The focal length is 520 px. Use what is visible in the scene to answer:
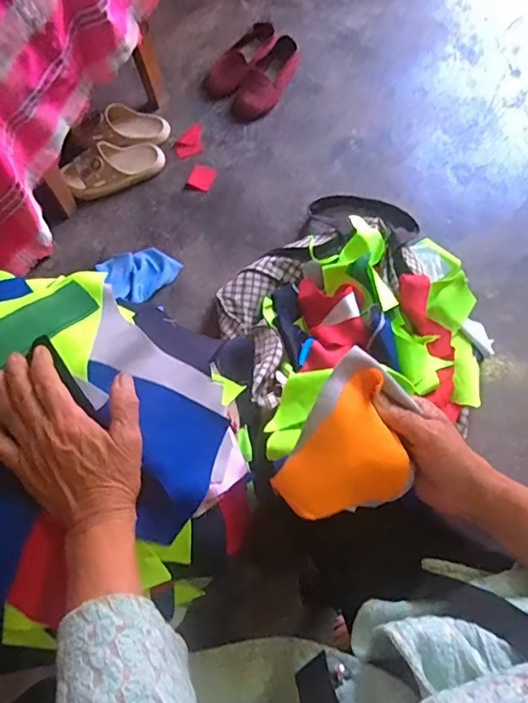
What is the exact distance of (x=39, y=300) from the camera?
492 mm

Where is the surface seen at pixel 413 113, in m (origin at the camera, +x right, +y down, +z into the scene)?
(0.345, -0.550, 1.192)

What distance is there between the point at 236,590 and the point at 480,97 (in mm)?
1190

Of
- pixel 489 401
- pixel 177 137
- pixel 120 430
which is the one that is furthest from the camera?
pixel 177 137

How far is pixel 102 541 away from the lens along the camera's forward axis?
1.202 ft

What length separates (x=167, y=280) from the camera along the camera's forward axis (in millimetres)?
1013

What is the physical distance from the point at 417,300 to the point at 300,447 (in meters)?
0.588

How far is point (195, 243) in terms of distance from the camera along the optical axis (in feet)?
3.426

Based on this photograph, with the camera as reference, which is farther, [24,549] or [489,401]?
[489,401]

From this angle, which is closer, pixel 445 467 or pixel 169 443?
pixel 445 467

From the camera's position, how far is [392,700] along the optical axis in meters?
0.349

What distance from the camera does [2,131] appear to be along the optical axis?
0.723 meters

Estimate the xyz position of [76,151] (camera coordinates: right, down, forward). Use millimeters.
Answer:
(-395, -422, 1087)

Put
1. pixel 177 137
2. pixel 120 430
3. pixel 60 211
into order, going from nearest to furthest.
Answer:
pixel 120 430 → pixel 60 211 → pixel 177 137

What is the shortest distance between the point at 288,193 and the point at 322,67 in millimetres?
361

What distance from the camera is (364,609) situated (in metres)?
0.413

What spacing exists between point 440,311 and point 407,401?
1.822ft

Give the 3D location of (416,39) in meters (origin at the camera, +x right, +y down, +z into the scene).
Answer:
(0.382, -0.781, 1.293)

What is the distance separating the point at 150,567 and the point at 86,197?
873 mm

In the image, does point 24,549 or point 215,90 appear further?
point 215,90

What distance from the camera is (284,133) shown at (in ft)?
3.766

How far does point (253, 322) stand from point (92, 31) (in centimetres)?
51.2

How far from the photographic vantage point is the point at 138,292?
0.998 metres
